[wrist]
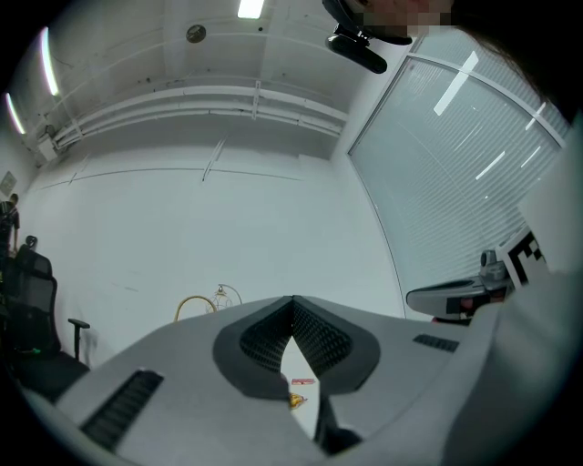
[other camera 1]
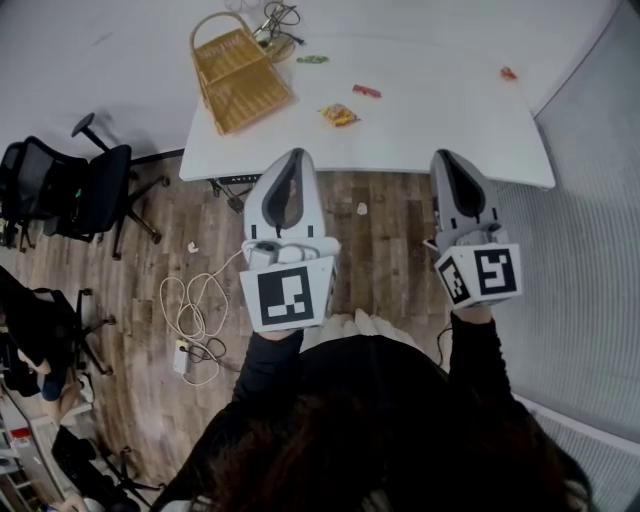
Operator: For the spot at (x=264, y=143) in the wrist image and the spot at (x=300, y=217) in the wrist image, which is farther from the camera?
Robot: spot at (x=264, y=143) in the wrist image
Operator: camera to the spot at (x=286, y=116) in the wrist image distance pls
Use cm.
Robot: 120.9
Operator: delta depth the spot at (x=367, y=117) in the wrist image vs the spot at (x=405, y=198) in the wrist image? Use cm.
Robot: 22.6
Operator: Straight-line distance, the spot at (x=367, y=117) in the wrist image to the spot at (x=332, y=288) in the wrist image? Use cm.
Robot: 148.8
